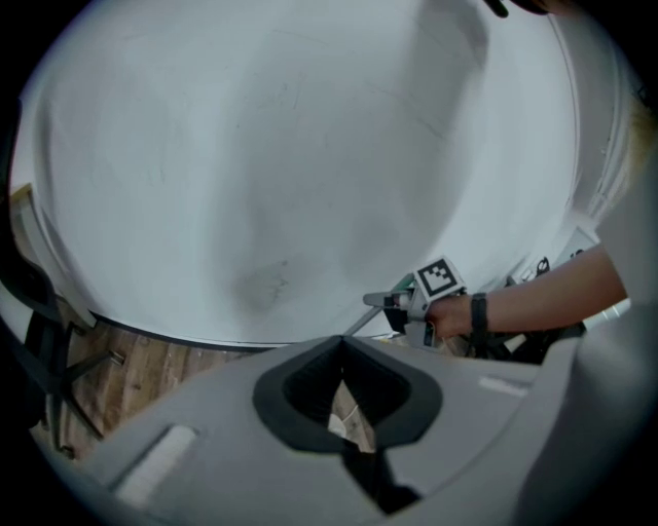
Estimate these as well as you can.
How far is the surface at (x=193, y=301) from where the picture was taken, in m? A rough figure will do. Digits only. 0.37
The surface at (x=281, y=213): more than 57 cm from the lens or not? no
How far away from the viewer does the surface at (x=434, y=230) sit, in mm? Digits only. 411
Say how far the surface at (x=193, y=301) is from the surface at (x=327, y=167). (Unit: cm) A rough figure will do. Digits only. 52
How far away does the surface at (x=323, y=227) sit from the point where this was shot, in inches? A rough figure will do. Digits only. 13
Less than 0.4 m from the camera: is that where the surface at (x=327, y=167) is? yes
